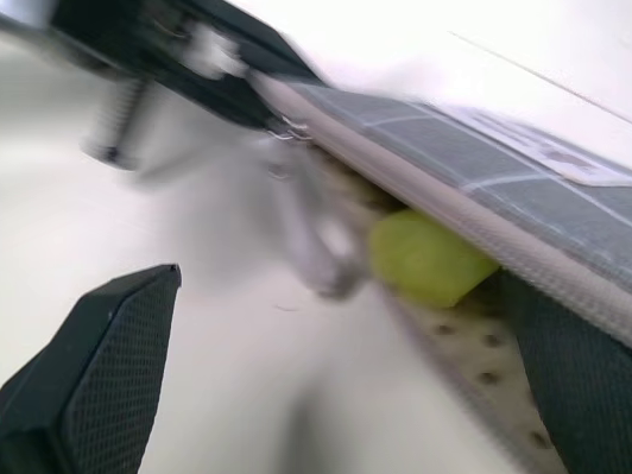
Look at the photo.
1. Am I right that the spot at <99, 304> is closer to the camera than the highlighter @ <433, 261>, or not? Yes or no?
Yes
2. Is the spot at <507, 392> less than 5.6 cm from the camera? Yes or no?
No
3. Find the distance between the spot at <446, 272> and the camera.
It's 10.1 cm away.
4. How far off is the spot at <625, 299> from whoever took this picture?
I'd estimate 6.2 cm.
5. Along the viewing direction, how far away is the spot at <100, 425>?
Depth: 6.2 cm.
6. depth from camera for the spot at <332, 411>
I'd estimate 14.4 cm.
